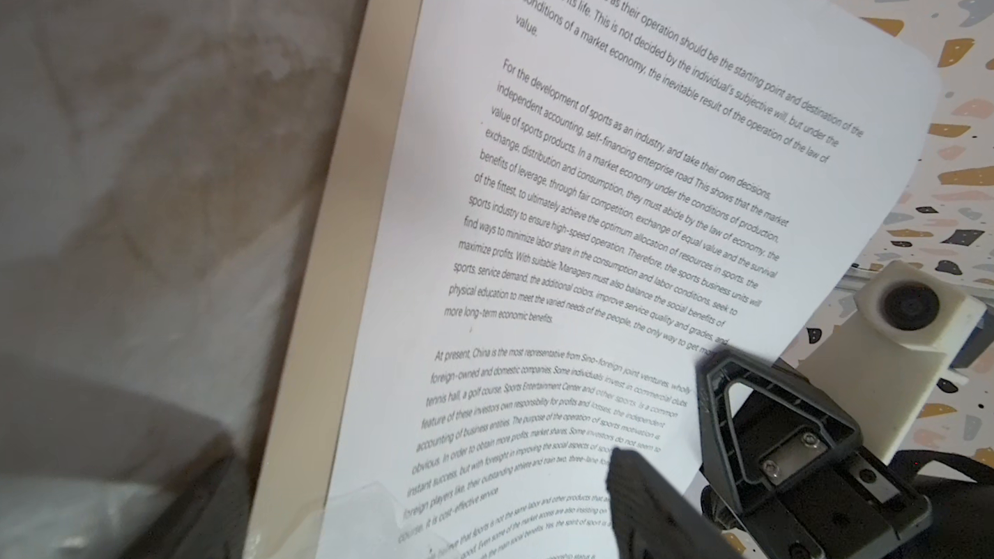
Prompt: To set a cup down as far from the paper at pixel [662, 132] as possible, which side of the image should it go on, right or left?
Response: left

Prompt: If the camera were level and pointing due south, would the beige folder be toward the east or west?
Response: east

